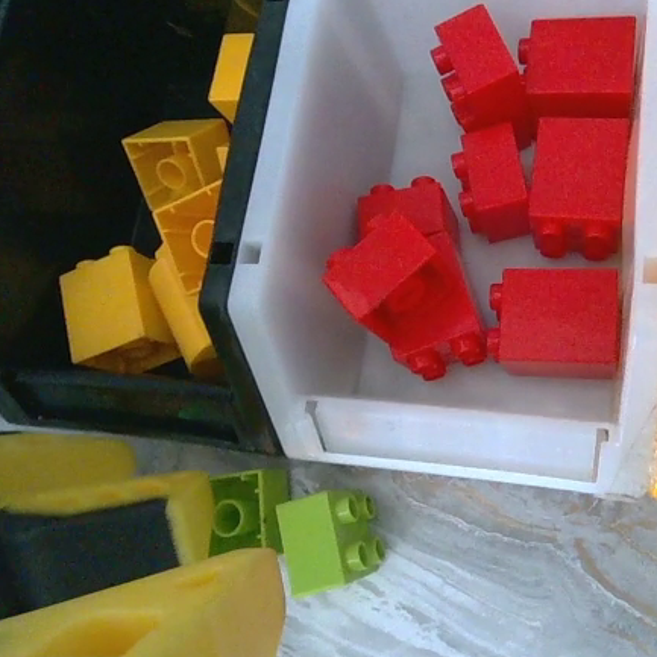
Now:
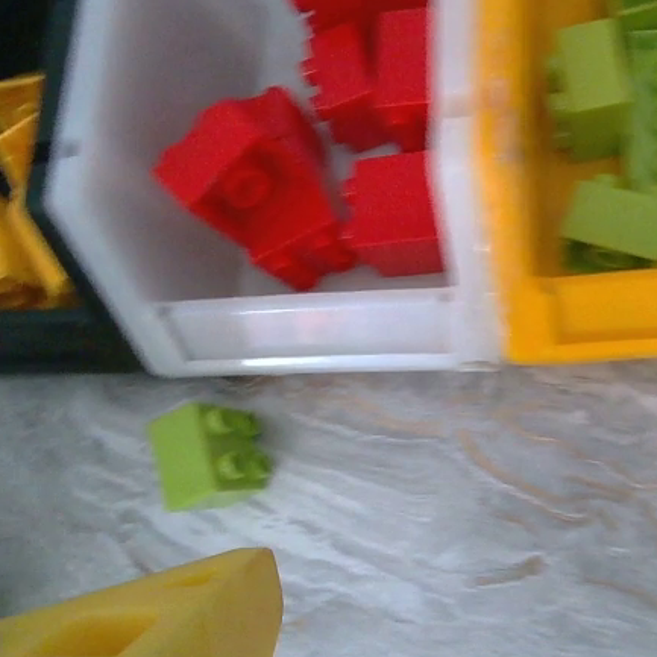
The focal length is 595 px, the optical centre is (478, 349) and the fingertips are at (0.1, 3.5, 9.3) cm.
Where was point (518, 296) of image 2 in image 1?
out of view
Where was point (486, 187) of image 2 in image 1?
out of view
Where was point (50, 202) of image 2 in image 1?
[230, 305]
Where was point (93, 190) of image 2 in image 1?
[268, 295]
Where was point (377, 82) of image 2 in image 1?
[532, 189]
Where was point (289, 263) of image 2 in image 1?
[429, 362]
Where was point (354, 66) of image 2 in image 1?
[509, 168]
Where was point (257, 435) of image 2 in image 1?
[374, 519]
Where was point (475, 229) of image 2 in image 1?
out of view
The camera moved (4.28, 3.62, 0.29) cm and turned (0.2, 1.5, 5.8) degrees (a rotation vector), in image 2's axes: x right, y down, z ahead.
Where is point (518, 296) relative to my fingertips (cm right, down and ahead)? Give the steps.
Same point in image 1: out of view, so can't triangulate
Depth ≈ 15.8 cm
Right of the camera = (x − centre x) × depth / focal length = (518 − 478) × 15.8 / 595 = 1.1 cm
Down from the camera = (y − centre y) × depth / focal length = (296 − 349) × 15.8 / 595 = -1.4 cm
Offset = (right, down, depth) − fingertips = (1.1, -1.4, 15.8) − (0.1, 3.5, 9.3) = (1.0, -4.9, 6.5) cm
Between the fingers? no
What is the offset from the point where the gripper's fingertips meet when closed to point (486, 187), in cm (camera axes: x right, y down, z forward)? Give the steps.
Same point in image 1: out of view, so can't triangulate
Depth ≈ 14.0 cm
Right of the camera = (x − centre x) × depth / focal length = (486 − 478) × 14.0 / 595 = 0.2 cm
Down from the camera = (y − centre y) × depth / focal length = (187 − 349) × 14.0 / 595 = -3.8 cm
Offset = (right, down, depth) − fingertips = (0.2, -3.8, 14.0) − (0.1, 3.5, 9.3) = (0.1, -7.3, 4.7) cm
Between the fingers? no
